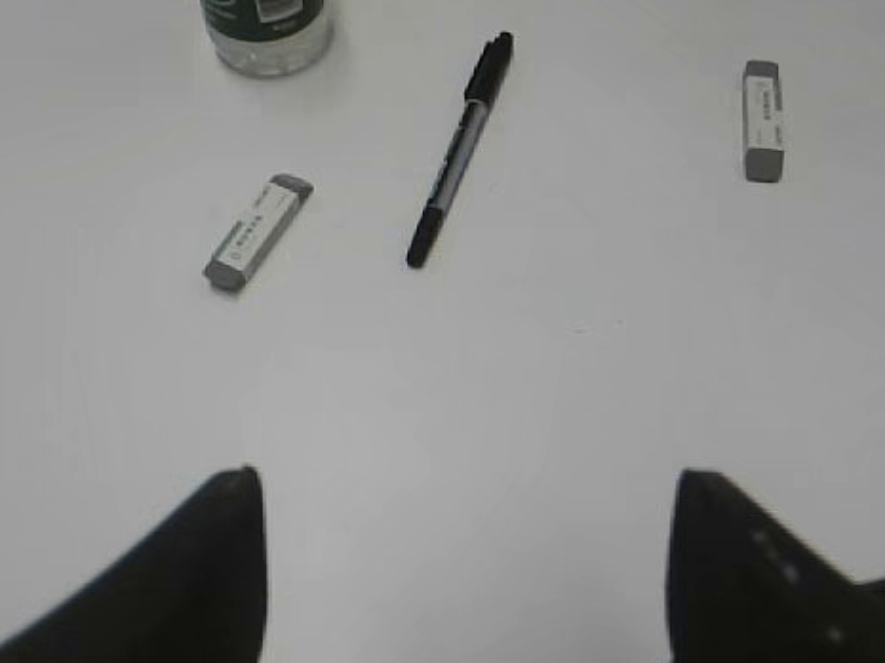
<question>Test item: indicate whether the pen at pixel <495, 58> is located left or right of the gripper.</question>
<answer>right</answer>
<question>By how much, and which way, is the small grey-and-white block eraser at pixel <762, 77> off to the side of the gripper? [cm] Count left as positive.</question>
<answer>-14.4</answer>
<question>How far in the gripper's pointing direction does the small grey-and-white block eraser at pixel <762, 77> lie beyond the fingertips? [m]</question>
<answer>0.346</answer>
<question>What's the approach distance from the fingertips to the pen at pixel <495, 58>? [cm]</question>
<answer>35.7</answer>
